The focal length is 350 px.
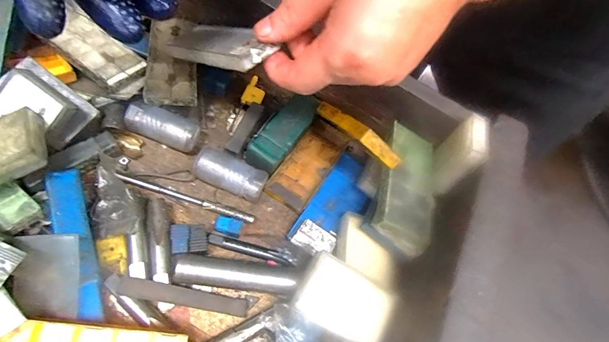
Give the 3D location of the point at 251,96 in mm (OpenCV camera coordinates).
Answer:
(-50, -69, 325)

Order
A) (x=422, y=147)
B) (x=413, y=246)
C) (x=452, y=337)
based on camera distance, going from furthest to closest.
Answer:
(x=422, y=147) → (x=413, y=246) → (x=452, y=337)

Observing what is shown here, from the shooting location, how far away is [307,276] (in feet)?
0.74

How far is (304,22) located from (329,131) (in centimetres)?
12.9

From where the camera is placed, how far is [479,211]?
0.21 meters

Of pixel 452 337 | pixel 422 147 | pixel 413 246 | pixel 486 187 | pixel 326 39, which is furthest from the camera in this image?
pixel 422 147

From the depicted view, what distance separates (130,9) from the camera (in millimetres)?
187

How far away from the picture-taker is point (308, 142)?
316mm

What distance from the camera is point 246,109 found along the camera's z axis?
32.0 centimetres

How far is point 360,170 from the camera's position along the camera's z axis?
0.31 metres

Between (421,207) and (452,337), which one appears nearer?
(452,337)

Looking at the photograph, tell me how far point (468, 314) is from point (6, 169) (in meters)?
0.27

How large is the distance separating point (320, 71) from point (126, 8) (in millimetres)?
109

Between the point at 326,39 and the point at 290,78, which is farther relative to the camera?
the point at 290,78

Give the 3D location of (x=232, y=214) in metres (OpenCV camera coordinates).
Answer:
(-0.055, 0.034, 0.268)

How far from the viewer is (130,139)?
10.94 inches

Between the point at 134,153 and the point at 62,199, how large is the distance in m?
0.07

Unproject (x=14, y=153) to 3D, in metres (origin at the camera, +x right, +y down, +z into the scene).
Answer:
(-0.172, -0.011, 0.207)

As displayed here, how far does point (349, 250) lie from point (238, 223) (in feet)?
0.28

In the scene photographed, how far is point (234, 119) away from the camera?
31.7 cm

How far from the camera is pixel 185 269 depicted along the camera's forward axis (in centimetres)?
23.1

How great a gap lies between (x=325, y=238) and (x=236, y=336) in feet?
0.31

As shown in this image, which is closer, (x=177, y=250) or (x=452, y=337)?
(x=452, y=337)
